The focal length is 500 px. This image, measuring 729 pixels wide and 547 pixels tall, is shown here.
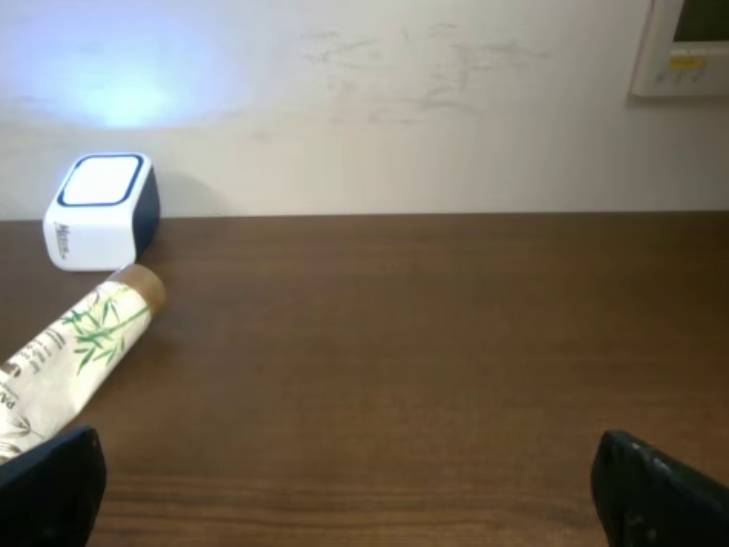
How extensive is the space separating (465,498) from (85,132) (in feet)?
1.850

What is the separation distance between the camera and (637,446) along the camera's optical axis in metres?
0.085

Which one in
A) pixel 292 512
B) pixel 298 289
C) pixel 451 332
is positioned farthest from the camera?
pixel 298 289

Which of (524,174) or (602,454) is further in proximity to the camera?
(524,174)

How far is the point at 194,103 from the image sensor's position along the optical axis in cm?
56.0

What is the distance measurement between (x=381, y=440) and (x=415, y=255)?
0.842 ft

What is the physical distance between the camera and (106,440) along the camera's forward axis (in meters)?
0.310

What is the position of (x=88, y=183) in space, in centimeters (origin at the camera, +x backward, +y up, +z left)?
(-51.2, 9.5, 29.2)

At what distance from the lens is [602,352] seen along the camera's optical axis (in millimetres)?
395

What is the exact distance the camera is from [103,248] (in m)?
0.489

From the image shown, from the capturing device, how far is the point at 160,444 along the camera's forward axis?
309 mm

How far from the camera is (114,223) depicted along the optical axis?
0.479 metres

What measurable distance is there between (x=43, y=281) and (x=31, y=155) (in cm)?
19.6

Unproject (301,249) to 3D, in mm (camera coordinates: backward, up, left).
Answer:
(-549, 26, 70)

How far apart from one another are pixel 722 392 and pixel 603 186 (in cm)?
33.7

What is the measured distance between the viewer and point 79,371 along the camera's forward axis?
321 millimetres

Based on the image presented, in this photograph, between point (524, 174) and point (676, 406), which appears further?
point (524, 174)

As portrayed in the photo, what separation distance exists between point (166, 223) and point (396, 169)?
29.1 cm

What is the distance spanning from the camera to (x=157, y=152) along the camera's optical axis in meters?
0.586

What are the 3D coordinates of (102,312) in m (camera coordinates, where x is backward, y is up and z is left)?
(-0.347, -0.028, 0.187)

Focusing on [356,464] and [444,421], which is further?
[444,421]

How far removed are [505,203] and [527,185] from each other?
0.110 feet

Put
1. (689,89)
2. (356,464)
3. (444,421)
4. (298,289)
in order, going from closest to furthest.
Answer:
(356,464), (444,421), (298,289), (689,89)
